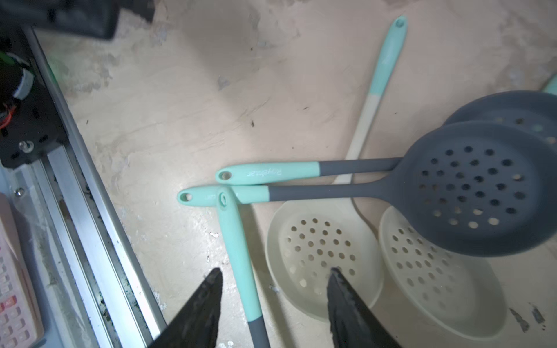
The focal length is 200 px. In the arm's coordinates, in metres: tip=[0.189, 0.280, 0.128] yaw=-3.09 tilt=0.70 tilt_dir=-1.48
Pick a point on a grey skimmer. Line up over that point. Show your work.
Grey skimmer: at (238, 256)
Spot straight below the gripper: (279, 256)
Error right in the image ≈ -0.037 m
Error up in the image ≈ -0.001 m
Image right, in the arm's axes = (cos(yaw), sin(yaw)) = (cos(-3.09), sin(-3.09)) = (-0.999, -0.052)
Image up, in the arm's axes = (-sin(yaw), cos(yaw)) = (0.052, -0.999)
Move = error right × image right + error up × image up = -0.037 × (-0.999, -0.052) + (-0.001) × (0.052, -0.999) = (0.037, 0.003) m
Goal = tip + move = (0.189, 0.280) + (0.037, 0.003) = (0.226, 0.283) m
Distance to move = √(0.037² + 0.003²) = 0.037 m
Lined up already (within 0.02 m)? 0.037 ≥ 0.02, so no
